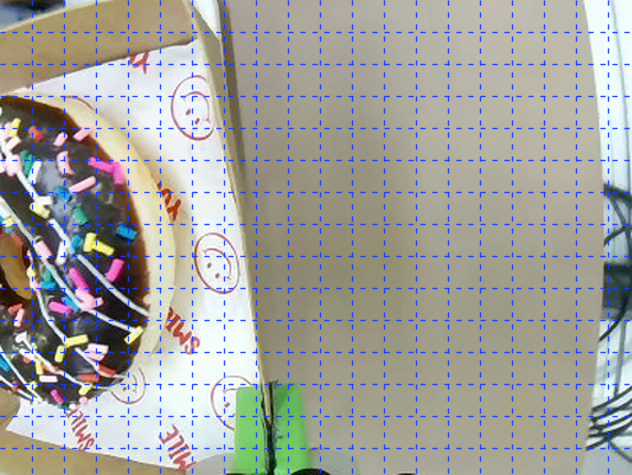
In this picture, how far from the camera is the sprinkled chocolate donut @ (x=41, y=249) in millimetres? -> I'd say 131 millimeters.
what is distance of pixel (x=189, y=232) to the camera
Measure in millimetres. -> Somewhere near 155 millimeters.
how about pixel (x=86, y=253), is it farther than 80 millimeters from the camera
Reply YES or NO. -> YES.
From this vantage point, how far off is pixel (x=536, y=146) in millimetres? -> Approximately 361 millimeters.
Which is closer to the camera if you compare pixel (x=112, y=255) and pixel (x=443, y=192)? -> The closer one is pixel (x=112, y=255).
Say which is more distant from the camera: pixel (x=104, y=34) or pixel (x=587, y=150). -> Pixel (x=587, y=150), by depth.
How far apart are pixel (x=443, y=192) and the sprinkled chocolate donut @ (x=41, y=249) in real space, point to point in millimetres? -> Looks like 297 millimeters.
